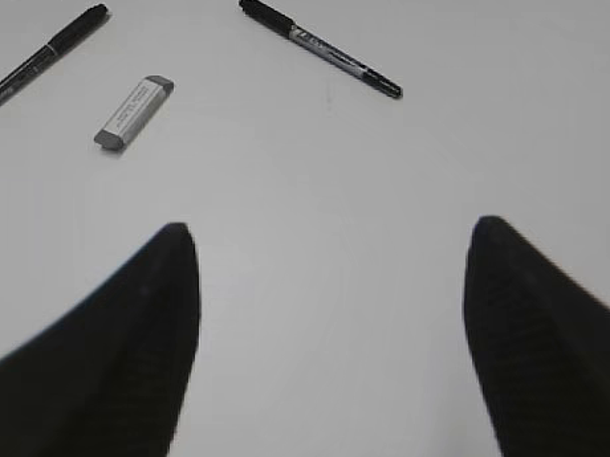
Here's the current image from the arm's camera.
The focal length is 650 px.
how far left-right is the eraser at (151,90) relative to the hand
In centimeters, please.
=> Left 11.3 cm.
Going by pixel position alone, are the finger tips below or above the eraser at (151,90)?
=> Below.
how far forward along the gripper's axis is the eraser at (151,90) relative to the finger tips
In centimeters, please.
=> 29.9 cm.
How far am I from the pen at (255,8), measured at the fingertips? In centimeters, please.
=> 36.7 cm.
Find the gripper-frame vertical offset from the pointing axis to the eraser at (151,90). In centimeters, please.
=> Down 7.5 cm.
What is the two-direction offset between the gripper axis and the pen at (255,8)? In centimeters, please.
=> Left 5.0 cm / down 3.6 cm.
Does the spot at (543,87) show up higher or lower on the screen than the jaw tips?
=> Higher.
